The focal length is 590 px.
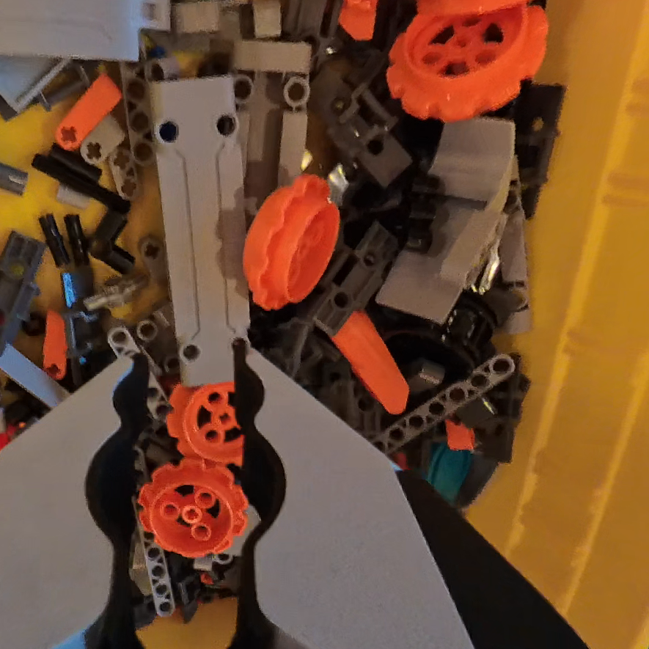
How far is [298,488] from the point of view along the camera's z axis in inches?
3.52

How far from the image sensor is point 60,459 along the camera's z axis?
88 millimetres

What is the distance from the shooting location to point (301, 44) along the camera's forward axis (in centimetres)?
17.9

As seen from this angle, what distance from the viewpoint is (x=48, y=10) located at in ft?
0.47

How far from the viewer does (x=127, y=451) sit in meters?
0.10

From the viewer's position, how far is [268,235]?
0.17m

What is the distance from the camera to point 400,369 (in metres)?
0.21
